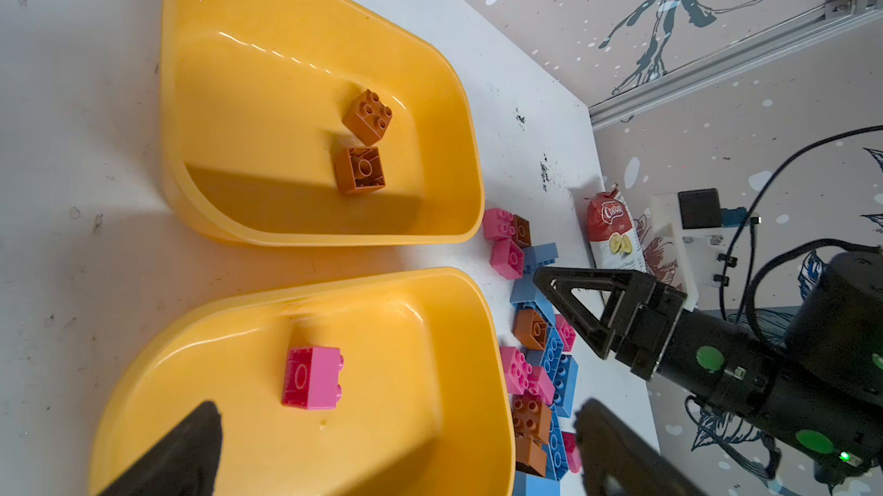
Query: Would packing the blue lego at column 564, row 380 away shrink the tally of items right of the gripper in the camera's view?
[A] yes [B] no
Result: [A] yes
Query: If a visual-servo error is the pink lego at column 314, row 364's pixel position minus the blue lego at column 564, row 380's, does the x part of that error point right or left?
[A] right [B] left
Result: [B] left
